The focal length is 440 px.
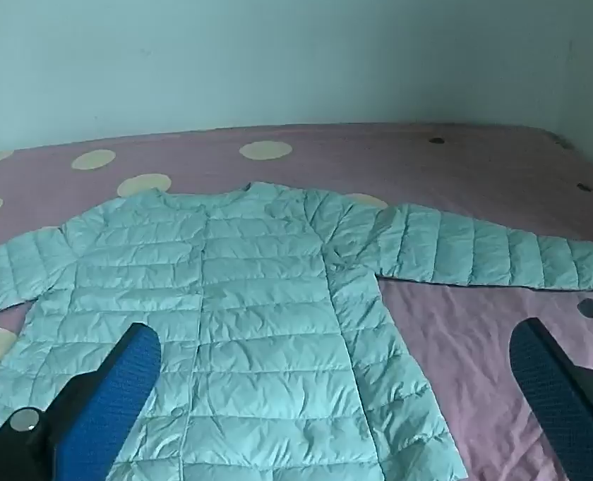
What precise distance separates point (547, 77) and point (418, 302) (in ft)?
2.916

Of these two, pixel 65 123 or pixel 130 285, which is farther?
pixel 65 123

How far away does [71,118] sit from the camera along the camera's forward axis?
3.284 feet

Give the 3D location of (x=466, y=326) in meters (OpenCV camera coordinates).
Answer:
(0.197, 0.104, 0.473)

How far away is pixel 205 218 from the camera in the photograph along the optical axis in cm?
65.5

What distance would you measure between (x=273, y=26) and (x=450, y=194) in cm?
56.0

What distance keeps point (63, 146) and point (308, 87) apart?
2.170 feet

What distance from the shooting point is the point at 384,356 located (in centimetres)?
42.5

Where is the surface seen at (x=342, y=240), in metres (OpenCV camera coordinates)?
(0.063, 0.000, 0.601)

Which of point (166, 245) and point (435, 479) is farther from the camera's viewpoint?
point (166, 245)

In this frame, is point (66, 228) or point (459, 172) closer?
point (66, 228)

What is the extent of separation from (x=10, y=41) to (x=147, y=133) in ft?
1.581

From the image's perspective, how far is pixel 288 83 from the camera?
3.256ft

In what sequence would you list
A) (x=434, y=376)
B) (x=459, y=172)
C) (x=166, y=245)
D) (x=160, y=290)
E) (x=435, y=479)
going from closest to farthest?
(x=435, y=479)
(x=434, y=376)
(x=160, y=290)
(x=166, y=245)
(x=459, y=172)

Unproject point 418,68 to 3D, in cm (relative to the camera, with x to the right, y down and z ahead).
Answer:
(30.0, -42.5, 98.3)

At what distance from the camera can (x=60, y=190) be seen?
792 millimetres

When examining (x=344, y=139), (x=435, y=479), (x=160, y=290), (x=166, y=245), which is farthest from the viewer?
(x=344, y=139)

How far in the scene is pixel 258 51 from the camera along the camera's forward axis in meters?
0.948

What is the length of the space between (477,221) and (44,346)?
0.635 metres

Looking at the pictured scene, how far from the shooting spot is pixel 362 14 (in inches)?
35.77

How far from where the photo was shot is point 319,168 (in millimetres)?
835

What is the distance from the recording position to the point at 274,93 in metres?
1.004

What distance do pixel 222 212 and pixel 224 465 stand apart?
426 millimetres
